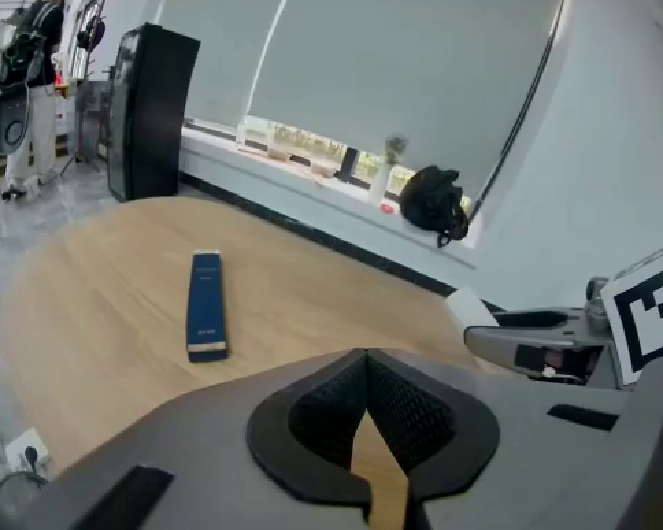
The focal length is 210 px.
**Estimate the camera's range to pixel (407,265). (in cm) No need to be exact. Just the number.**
120

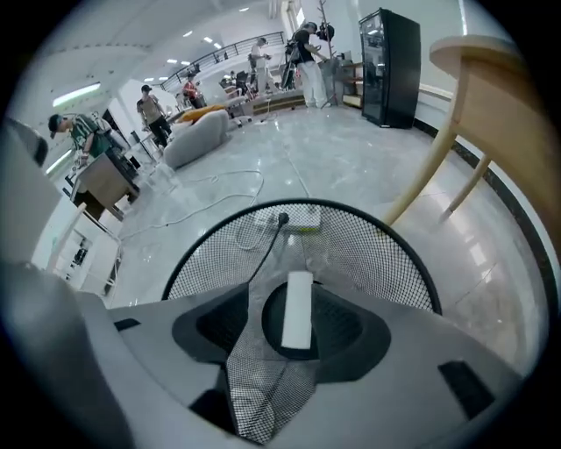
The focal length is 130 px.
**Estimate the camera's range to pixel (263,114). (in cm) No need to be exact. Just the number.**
211

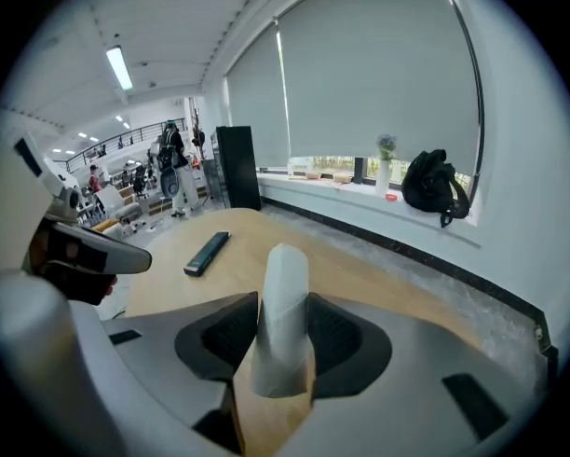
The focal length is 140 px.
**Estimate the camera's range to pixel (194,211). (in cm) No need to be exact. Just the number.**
213

